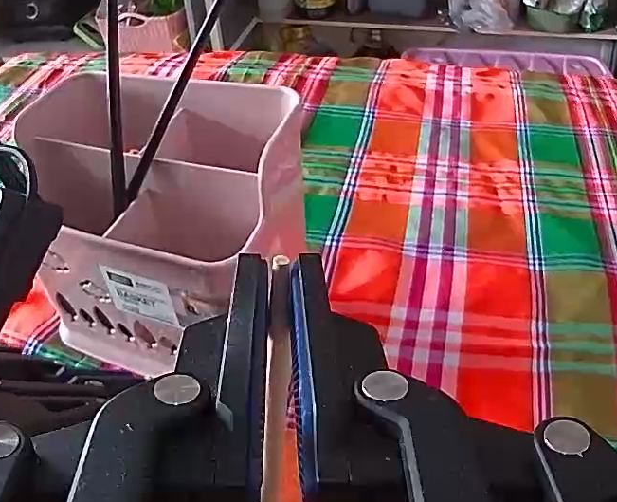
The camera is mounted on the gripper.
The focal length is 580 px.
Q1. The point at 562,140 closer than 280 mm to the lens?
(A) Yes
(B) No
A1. (B) No

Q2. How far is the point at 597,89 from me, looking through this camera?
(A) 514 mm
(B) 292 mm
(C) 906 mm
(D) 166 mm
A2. (A) 514 mm

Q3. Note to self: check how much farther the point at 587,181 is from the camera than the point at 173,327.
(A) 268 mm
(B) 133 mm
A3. (B) 133 mm

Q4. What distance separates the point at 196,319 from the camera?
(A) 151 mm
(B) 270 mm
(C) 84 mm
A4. (B) 270 mm

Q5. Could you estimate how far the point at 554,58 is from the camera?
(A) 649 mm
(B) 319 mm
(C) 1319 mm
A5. (C) 1319 mm

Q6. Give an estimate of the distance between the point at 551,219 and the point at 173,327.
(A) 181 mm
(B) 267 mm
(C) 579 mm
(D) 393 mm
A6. (B) 267 mm

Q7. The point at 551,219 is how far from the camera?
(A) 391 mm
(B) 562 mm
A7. (A) 391 mm

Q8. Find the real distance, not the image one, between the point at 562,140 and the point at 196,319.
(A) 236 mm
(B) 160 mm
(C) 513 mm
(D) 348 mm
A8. (D) 348 mm

